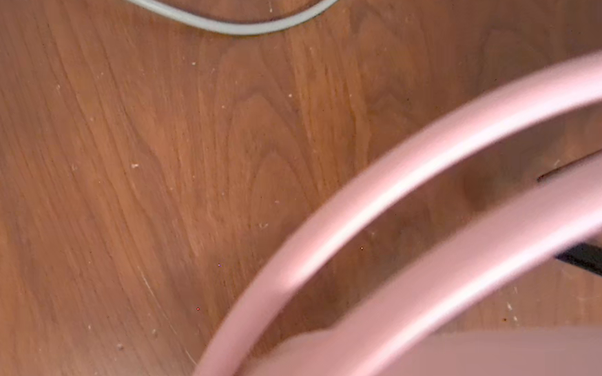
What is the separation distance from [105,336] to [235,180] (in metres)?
0.09

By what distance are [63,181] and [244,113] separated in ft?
0.28

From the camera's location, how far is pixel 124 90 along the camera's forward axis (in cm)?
19.2

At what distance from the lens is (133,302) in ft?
0.64

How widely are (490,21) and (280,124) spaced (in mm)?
121

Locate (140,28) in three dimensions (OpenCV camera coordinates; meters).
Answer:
(-0.069, -0.063, 0.196)

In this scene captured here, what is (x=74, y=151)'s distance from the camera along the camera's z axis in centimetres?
18.3

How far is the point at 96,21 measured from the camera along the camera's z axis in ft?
0.62

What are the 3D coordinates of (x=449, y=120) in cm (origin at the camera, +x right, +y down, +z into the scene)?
(1.7, -0.7, 6.6)

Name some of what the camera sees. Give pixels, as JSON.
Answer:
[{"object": "pink headband", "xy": [424, 197]}]

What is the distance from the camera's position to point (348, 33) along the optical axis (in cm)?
24.0

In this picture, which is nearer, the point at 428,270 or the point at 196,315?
the point at 428,270

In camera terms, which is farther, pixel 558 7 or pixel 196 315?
pixel 558 7

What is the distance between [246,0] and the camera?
217 millimetres

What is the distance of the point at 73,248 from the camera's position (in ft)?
0.60

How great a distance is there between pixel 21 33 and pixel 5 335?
4.63 inches

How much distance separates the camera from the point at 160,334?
0.655 feet

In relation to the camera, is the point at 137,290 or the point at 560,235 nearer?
the point at 560,235
